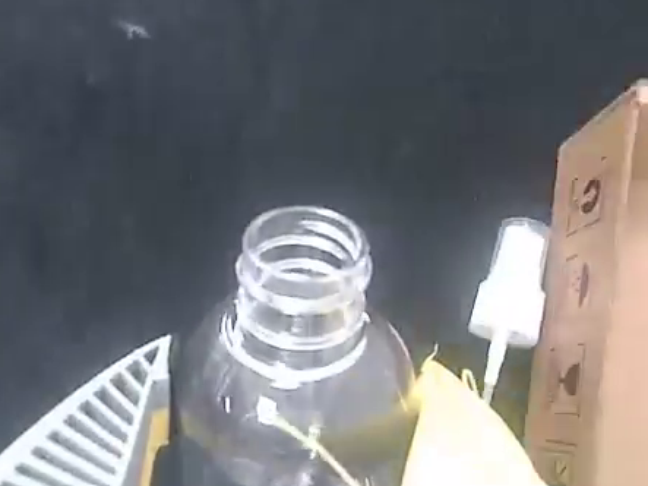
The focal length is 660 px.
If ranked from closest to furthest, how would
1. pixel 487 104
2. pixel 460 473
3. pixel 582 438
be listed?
1. pixel 460 473
2. pixel 582 438
3. pixel 487 104

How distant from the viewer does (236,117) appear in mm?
257

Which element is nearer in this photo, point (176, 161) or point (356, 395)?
point (356, 395)

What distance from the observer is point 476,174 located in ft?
0.86

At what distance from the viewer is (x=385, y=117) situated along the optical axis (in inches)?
10.42

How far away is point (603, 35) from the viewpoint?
0.936 feet

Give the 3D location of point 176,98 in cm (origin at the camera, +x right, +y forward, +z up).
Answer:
(-5.7, 25.7, 5.6)

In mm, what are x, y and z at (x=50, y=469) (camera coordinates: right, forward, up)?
(-39, 91, -32)

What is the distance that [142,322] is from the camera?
0.23 metres

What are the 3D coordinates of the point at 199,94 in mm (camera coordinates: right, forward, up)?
(-48, 258, 58)

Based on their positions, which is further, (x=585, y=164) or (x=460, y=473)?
(x=585, y=164)

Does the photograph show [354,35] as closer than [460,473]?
No

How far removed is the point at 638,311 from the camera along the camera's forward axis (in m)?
0.25

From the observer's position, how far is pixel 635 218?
25.8 centimetres

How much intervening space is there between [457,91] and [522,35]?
0.04 meters

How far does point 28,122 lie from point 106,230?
5.3cm

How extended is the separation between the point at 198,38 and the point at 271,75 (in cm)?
3.3

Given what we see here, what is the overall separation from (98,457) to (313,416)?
0.04 m

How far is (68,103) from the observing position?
9.88 inches

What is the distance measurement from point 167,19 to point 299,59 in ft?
0.18

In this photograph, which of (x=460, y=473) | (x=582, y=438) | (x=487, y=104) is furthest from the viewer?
(x=487, y=104)

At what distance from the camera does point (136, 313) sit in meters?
0.23

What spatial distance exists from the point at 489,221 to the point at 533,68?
0.07m
